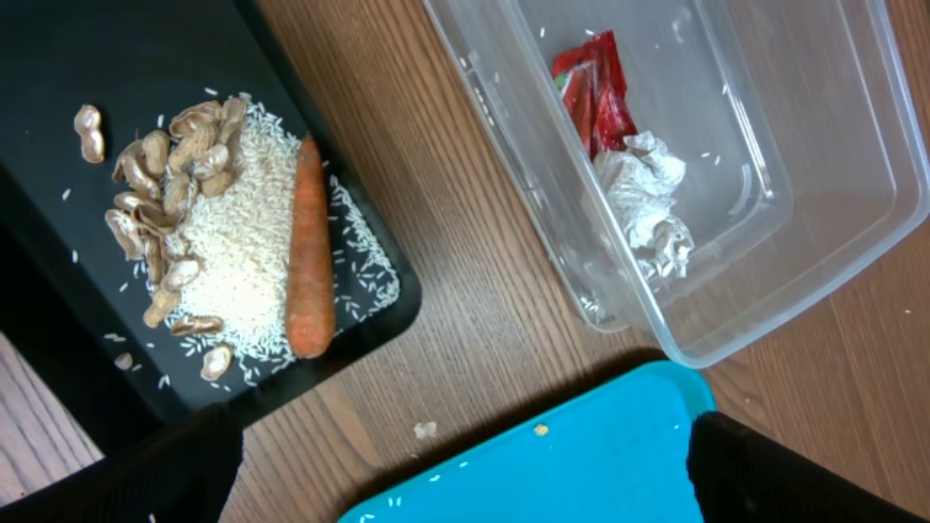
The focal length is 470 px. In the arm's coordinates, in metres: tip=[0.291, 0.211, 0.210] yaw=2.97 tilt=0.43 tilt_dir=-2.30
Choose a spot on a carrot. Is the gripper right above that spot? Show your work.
Carrot: at (311, 310)
Spot straight below the gripper: (386, 285)
Error right in the image ≈ -0.044 m
Error up in the image ≈ -0.010 m
Image right, in the arm's axes = (cos(yaw), sin(yaw)) = (cos(2.97), sin(2.97)) = (-0.985, 0.171)
Image up, in the arm's axes = (-sin(yaw), cos(yaw)) = (-0.171, -0.985)
Move = error right · image right + error up · image up = -0.044 · (-0.985, 0.171) + (-0.010) · (-0.171, -0.985) = (0.045, 0.002) m
Goal = tip + move = (0.291, 0.211) + (0.045, 0.002) = (0.336, 0.213) m
Distance to move = √(0.045² + 0.002²) = 0.045 m
Lined up (within 0.02 m)? 0.045 ≥ 0.02, so no
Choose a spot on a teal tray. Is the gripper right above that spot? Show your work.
Teal tray: at (599, 471)
Spot straight below the gripper: (386, 285)
Error right in the image ≈ 0.158 m
Error up in the image ≈ -0.145 m
Image right, in the arm's axes = (cos(yaw), sin(yaw)) = (cos(2.97), sin(2.97)) = (-0.985, 0.171)
Image up, in the arm's axes = (-sin(yaw), cos(yaw)) = (-0.171, -0.985)
Move = error right · image right + error up · image up = 0.158 · (-0.985, 0.171) + (-0.145) · (-0.171, -0.985) = (-0.131, 0.170) m
Goal = tip + move = (0.291, 0.211) + (-0.131, 0.170) = (0.160, 0.381) m
Distance to move = √((-0.131)² + 0.170²) = 0.215 m
Lined up (within 0.02 m)? 0.215 ≥ 0.02, so no
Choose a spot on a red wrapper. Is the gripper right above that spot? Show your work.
Red wrapper: at (586, 66)
Spot straight below the gripper: (386, 285)
Error right in the image ≈ 0.119 m
Error up in the image ≈ 0.137 m
Image right, in the arm's axes = (cos(yaw), sin(yaw)) = (cos(2.97), sin(2.97)) = (-0.985, 0.171)
Image up, in the arm's axes = (-sin(yaw), cos(yaw)) = (-0.171, -0.985)
Move = error right · image right + error up · image up = 0.119 · (-0.985, 0.171) + 0.137 · (-0.171, -0.985) = (-0.141, -0.115) m
Goal = tip + move = (0.291, 0.211) + (-0.141, -0.115) = (0.150, 0.096) m
Distance to move = √((-0.141)² + (-0.115)²) = 0.182 m
Lined up (within 0.02 m)? 0.182 ≥ 0.02, so no
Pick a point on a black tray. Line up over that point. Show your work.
Black tray: at (127, 57)
Spot straight below the gripper: (386, 285)
Error right in the image ≈ -0.140 m
Error up in the image ≈ 0.128 m
Image right, in the arm's axes = (cos(yaw), sin(yaw)) = (cos(2.97), sin(2.97)) = (-0.985, 0.171)
Image up, in the arm's axes = (-sin(yaw), cos(yaw)) = (-0.171, -0.985)
Move = error right · image right + error up · image up = -0.140 · (-0.985, 0.171) + 0.128 · (-0.171, -0.985) = (0.116, -0.150) m
Goal = tip + move = (0.291, 0.211) + (0.116, -0.150) = (0.407, 0.061) m
Distance to move = √(0.116² + (-0.150)²) = 0.190 m
Lined up already (within 0.02 m)? 0.190 ≥ 0.02, so no
